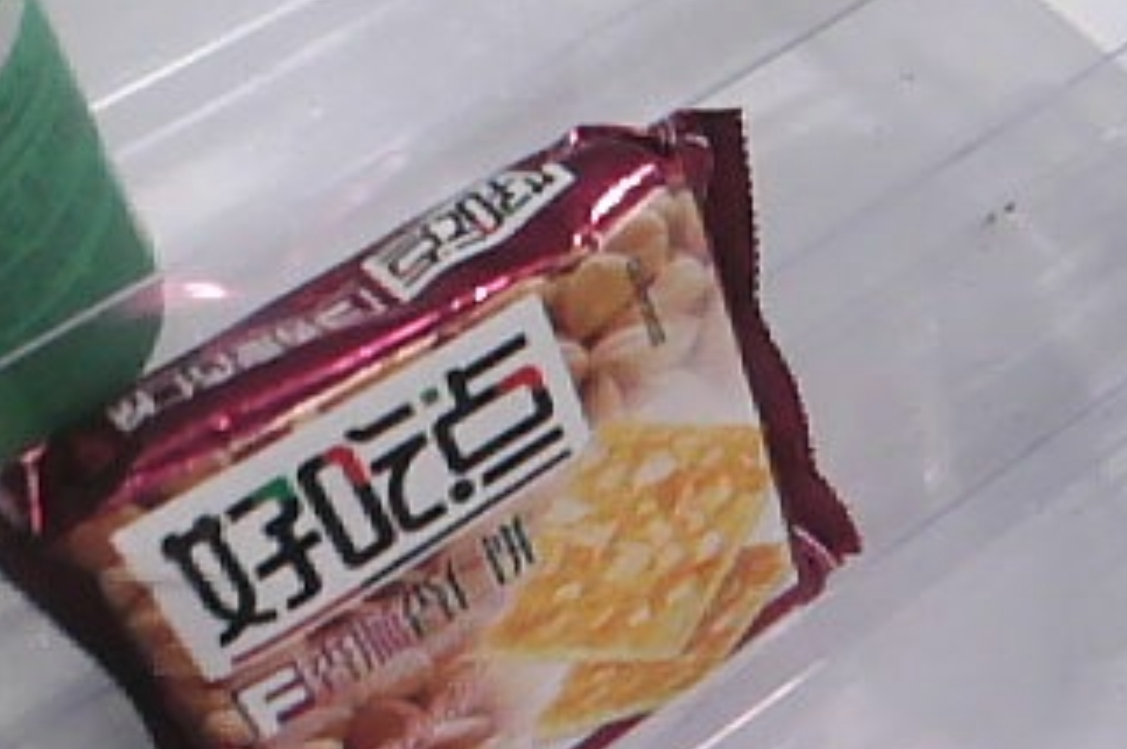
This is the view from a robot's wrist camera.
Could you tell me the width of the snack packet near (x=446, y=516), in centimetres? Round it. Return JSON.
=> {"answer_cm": 13}
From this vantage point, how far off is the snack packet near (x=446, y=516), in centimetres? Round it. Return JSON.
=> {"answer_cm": 30}
